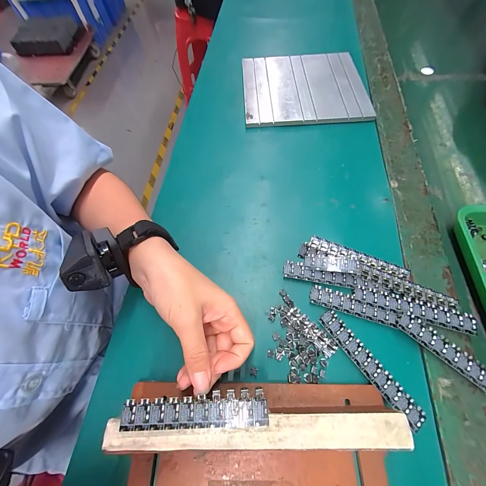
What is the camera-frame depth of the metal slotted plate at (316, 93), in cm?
38.1
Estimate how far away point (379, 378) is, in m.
0.203
